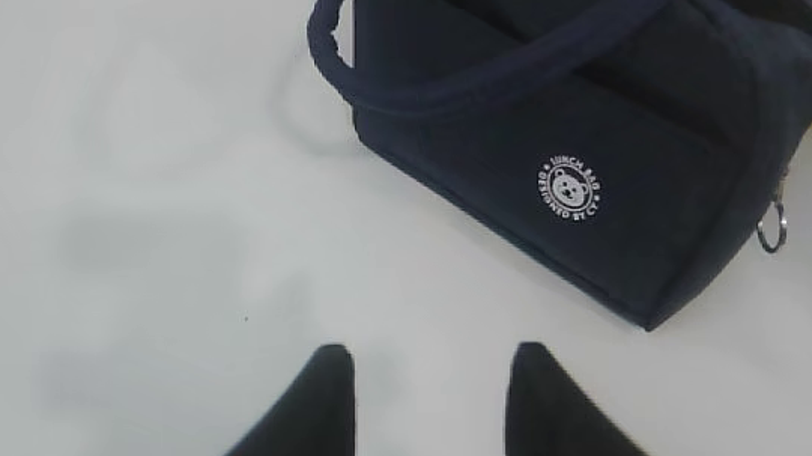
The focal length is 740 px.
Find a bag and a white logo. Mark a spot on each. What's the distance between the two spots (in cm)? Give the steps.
Bag: pixel (594, 51), depth ≈ 30.5 cm
White logo: pixel (569, 184), depth ≈ 38.4 cm
Difference across the image ≈ 5.3 cm
Depth difference = 38.4 - 30.5 = 7.9 cm
Total distance = √(difference across the image² + depth difference²) = √(5.3² + 7.9²) = 9.5 cm
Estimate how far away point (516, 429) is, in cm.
10.7
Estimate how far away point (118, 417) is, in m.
0.39
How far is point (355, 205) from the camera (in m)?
0.47
